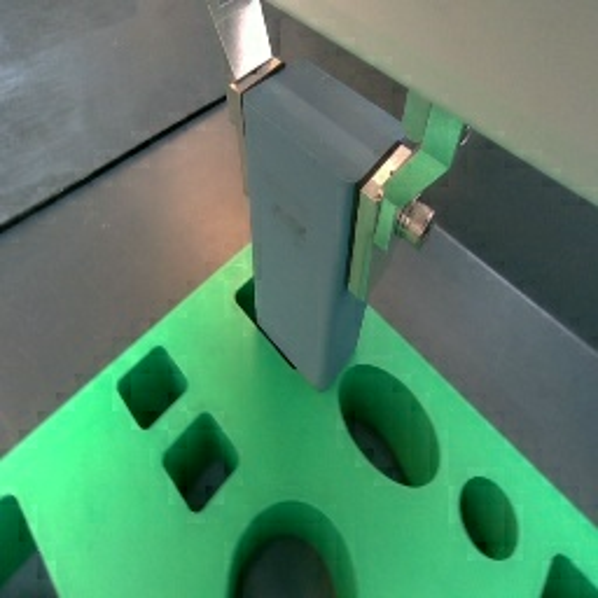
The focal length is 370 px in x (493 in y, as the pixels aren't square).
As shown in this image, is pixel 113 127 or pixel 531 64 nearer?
pixel 531 64

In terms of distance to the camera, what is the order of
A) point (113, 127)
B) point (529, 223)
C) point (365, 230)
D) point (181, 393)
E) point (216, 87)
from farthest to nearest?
point (216, 87) > point (113, 127) > point (529, 223) > point (181, 393) > point (365, 230)

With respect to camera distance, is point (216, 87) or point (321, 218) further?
point (216, 87)

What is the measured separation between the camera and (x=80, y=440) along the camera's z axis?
6.49 inches

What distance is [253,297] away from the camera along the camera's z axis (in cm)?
22.9

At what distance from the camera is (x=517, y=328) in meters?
0.276

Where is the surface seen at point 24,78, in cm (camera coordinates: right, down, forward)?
(-21.6, -13.4, 29.2)

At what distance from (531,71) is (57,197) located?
34.2 centimetres

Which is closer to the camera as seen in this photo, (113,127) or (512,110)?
(512,110)

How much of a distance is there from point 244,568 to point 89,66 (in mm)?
328

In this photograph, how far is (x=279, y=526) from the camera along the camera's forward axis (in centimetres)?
17.8

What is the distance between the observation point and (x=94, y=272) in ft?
0.892

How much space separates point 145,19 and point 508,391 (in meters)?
0.392

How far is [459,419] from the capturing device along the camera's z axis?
0.603 feet

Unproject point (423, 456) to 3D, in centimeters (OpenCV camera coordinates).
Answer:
(7.0, 6.3, 19.3)

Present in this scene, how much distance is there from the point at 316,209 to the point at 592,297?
0.253 m

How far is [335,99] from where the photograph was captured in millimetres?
123

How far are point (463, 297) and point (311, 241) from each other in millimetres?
203

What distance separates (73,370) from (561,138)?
0.852 ft

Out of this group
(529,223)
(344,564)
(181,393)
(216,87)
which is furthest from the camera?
(216,87)

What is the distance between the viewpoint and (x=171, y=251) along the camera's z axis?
287 mm

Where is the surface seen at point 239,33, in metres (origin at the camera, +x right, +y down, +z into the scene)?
(-0.018, -0.068, 0.124)

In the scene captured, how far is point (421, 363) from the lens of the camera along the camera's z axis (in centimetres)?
19.7
